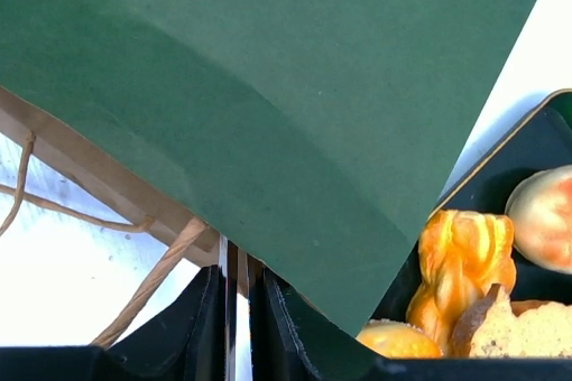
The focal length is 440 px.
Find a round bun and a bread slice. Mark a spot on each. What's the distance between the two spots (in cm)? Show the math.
Round bun: at (551, 206), depth ≈ 28.6 cm
Bread slice: at (551, 330), depth ≈ 26.7 cm
Difference in the image plane ≈ 7.7 cm
Depth difference = 28.6 - 26.7 = 1.9 cm
Total distance = √(difference in the image plane² + depth difference²) = √(7.7² + 1.9²) = 7.9 cm
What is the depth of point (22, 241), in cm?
25.4
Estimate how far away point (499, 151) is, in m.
0.317
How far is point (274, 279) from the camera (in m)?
0.123
